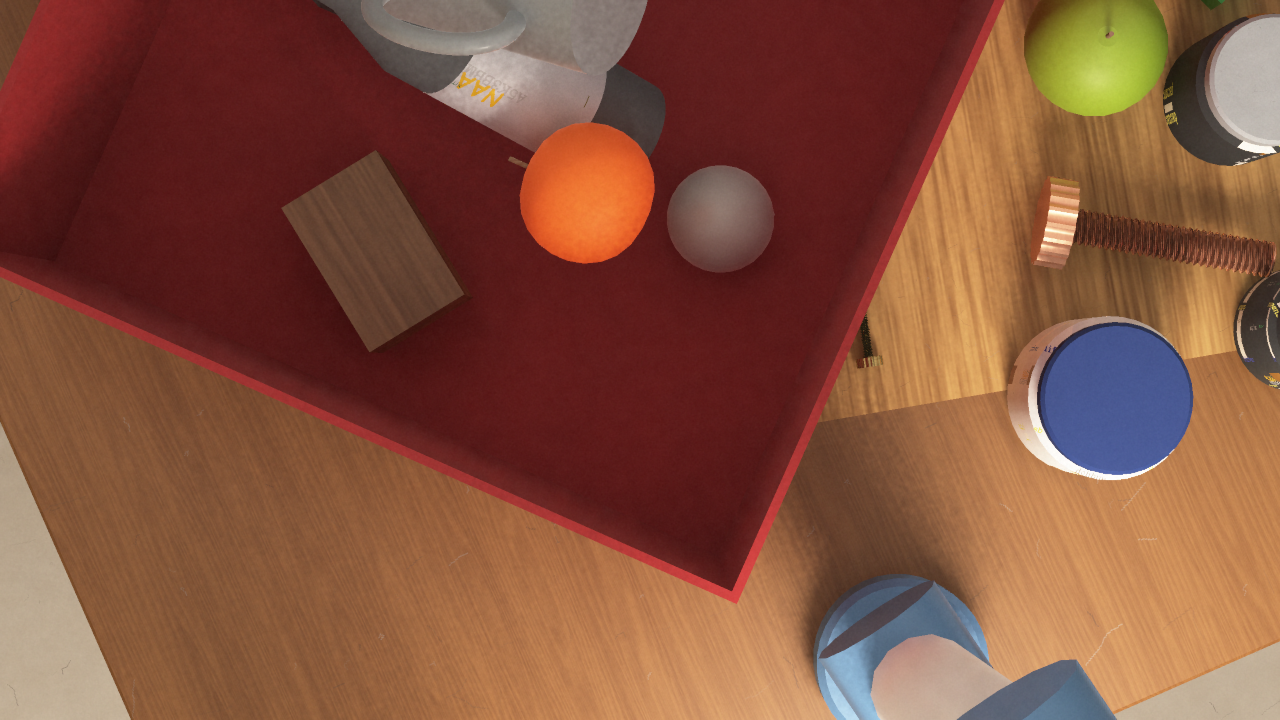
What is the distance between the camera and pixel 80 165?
52.04 inches

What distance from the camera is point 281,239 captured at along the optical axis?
1358 millimetres

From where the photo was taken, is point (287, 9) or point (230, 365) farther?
point (287, 9)

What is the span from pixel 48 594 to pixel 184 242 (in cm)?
98.4

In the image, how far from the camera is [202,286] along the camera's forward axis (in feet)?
4.454

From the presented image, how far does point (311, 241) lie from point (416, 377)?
0.109m

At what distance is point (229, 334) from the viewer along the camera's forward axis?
1.357 metres

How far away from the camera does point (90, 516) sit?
136.0cm

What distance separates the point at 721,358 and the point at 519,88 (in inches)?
8.16

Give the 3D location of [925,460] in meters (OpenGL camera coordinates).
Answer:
(0.154, -0.054, -1.360)

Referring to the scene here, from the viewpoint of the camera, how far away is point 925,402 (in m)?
1.359

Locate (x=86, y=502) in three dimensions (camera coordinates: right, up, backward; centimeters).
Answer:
(-30.0, -7.7, -136.0)

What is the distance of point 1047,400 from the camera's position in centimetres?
126.0

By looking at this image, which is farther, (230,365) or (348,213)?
(348,213)

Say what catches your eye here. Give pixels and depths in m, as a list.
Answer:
- ball (720, 218): 1.301 m
- block (377, 252): 1.290 m

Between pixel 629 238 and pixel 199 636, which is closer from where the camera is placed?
pixel 629 238

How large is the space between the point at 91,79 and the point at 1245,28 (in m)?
0.580

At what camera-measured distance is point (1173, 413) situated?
126.0 cm
